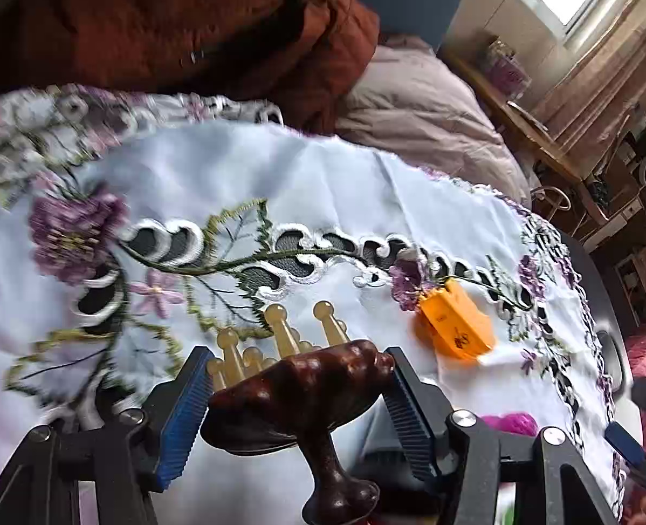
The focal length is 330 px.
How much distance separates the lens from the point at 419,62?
21.44 inches

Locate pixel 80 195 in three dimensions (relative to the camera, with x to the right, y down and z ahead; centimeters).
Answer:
(-14.4, -4.1, 15.6)

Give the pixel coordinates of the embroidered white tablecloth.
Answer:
(314, 188)

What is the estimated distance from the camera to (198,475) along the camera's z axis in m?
0.114

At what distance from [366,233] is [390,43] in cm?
63.7

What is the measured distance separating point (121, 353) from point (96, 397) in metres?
0.025

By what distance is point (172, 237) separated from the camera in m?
0.169

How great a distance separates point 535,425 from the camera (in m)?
0.159

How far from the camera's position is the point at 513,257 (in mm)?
344

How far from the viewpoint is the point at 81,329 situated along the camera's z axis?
124mm

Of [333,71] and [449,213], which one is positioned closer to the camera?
[449,213]

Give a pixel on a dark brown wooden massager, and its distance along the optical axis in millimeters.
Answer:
(304, 393), 75 millimeters

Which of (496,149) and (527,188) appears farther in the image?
(527,188)

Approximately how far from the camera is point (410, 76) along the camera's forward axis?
0.493 meters

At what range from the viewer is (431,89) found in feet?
1.578

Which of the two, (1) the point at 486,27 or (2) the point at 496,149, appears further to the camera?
(1) the point at 486,27

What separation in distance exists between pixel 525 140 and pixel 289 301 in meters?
0.859

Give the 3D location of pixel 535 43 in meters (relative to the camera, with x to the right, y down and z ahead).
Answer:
(0.934, -0.924, 0.965)

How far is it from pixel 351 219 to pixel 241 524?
8.13 inches
